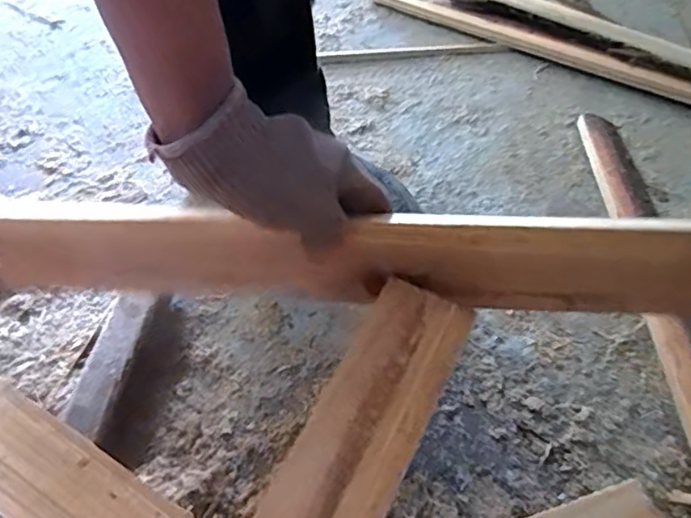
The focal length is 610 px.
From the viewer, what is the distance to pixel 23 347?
51.7cm

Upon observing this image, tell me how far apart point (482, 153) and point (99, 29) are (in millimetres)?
538

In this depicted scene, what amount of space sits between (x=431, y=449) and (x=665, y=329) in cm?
21.3

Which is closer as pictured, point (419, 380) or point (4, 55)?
point (419, 380)

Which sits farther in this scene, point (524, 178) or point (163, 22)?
point (524, 178)

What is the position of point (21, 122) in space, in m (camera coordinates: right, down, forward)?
(-0.366, -0.155, 0.701)

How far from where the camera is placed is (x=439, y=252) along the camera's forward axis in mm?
398

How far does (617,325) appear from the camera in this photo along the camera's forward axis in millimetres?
503

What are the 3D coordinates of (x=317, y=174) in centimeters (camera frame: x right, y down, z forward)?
(-1.6, -4.8, 34.8)

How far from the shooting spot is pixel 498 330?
0.506 m

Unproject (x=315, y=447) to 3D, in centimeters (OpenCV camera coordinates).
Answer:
(-1.7, 10.9, 35.4)

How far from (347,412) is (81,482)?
18.3cm

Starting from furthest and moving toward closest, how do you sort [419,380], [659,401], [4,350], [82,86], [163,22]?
1. [82,86]
2. [4,350]
3. [659,401]
4. [419,380]
5. [163,22]

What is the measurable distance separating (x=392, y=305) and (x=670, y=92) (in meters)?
0.485

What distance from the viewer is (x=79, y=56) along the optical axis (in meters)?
0.774

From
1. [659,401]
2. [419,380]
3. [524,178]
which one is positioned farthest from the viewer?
[524,178]

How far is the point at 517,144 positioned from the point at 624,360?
0.263m

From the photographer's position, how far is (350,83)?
72.1 cm

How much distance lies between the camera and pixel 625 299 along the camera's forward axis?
1.263 ft

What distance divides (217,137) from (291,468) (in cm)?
19.0

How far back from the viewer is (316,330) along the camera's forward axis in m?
0.515

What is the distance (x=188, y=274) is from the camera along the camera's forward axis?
1.418ft

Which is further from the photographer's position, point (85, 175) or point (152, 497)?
point (85, 175)
